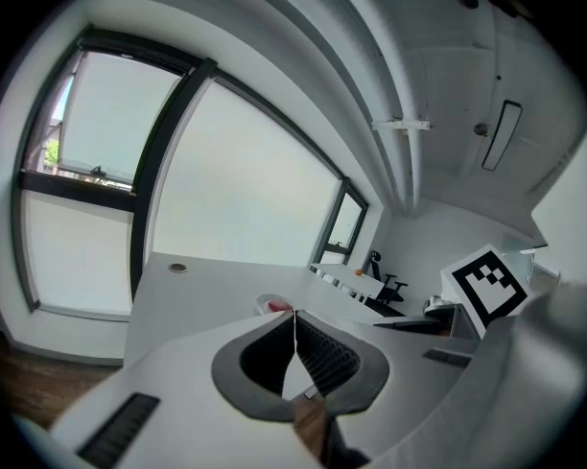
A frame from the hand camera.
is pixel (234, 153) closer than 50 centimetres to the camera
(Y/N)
N
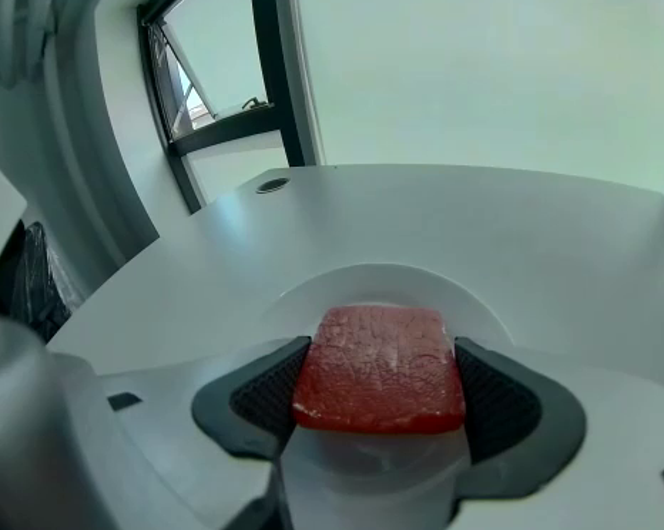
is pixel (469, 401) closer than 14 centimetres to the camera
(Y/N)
Y
